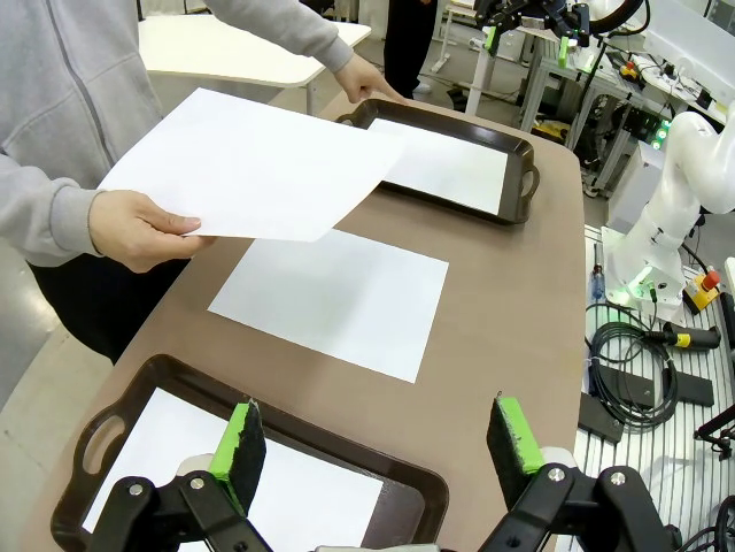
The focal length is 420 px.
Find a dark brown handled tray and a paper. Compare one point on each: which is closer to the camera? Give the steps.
Dark brown handled tray: at (411, 505), depth ≈ 40.7 cm
Paper: at (353, 298), depth ≈ 57.7 cm
Compare the depths: 40.7 < 57.7
Closer: dark brown handled tray
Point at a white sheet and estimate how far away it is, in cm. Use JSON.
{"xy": [312, 503], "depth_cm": 40.1}
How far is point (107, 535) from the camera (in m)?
0.070
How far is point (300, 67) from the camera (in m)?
1.068
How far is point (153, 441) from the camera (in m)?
0.423
